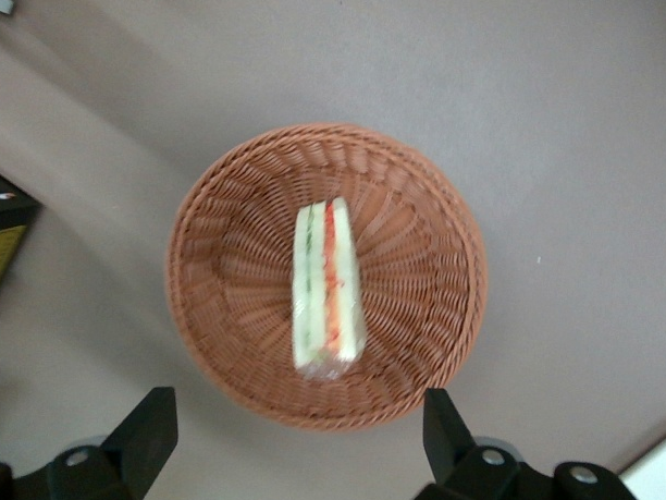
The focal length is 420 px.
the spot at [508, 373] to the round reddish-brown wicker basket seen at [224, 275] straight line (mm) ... 316
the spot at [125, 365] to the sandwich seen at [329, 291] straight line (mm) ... 293
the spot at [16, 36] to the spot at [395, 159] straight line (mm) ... 377
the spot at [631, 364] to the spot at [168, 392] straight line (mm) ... 468
